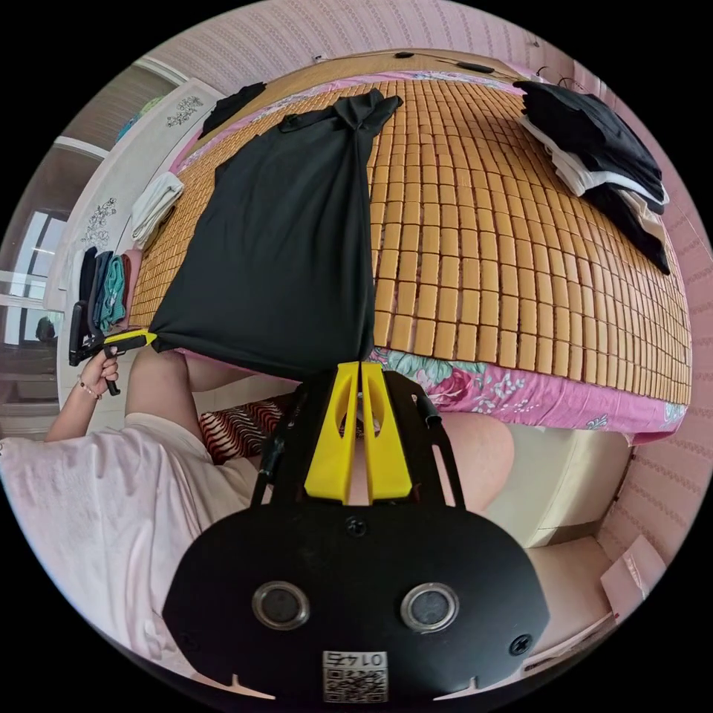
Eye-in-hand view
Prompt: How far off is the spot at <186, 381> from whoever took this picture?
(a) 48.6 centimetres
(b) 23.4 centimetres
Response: a

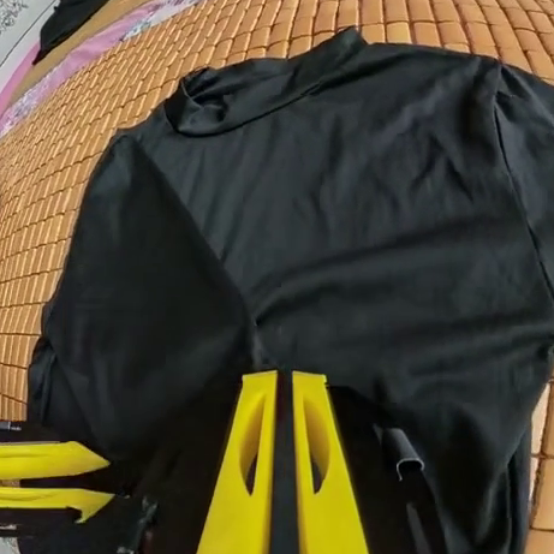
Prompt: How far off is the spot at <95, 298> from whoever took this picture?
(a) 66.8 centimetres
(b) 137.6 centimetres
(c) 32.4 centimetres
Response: c

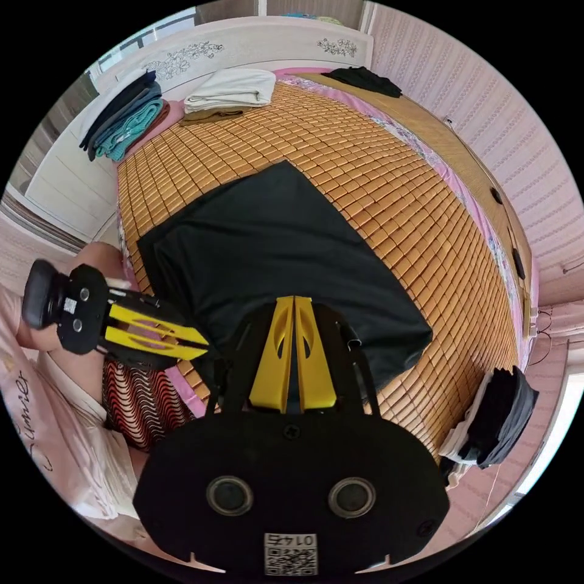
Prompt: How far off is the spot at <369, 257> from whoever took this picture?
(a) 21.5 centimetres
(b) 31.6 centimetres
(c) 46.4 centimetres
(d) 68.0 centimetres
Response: b

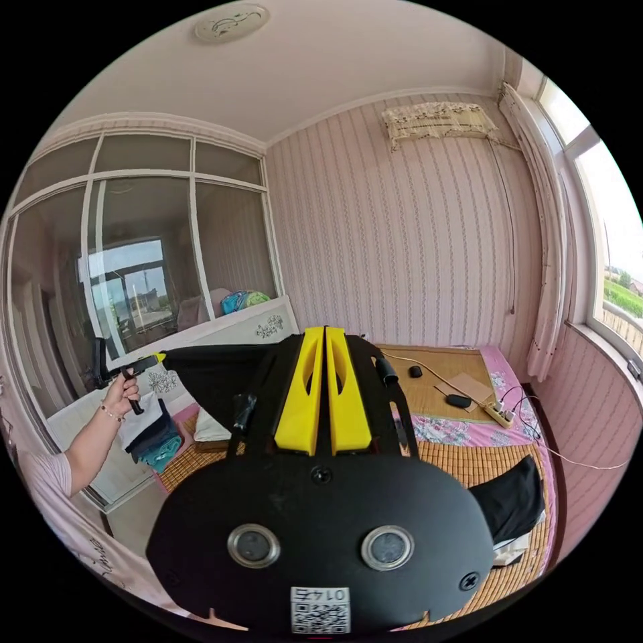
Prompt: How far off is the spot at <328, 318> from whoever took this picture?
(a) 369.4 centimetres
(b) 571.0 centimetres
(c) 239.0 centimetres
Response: c

